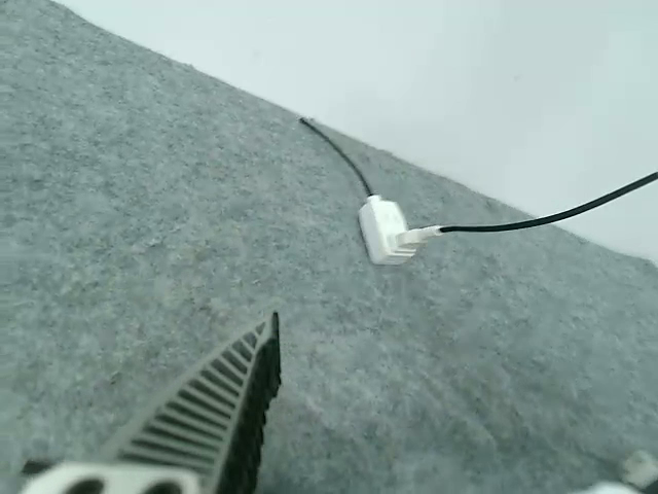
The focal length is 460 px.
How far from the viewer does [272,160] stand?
1.251 ft

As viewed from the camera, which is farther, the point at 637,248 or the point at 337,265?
the point at 637,248

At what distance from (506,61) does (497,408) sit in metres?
0.326

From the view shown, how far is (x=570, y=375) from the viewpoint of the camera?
38.5 centimetres

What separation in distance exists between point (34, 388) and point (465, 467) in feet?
0.727

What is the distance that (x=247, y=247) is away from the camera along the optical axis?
297mm

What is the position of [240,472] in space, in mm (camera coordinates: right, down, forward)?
(-16, 41, 85)

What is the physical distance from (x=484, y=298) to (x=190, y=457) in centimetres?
35.6

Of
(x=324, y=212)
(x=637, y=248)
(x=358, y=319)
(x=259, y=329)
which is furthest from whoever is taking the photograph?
(x=637, y=248)

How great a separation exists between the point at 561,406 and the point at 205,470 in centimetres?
34.4

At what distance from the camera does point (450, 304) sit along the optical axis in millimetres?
369

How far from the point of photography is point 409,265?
37.7cm

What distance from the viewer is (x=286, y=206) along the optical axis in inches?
13.68

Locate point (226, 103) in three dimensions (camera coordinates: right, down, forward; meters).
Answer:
(-0.088, -0.127, 0.406)

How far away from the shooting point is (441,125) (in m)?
0.491

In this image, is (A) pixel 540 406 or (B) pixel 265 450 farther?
(A) pixel 540 406

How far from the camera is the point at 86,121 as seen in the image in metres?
0.302
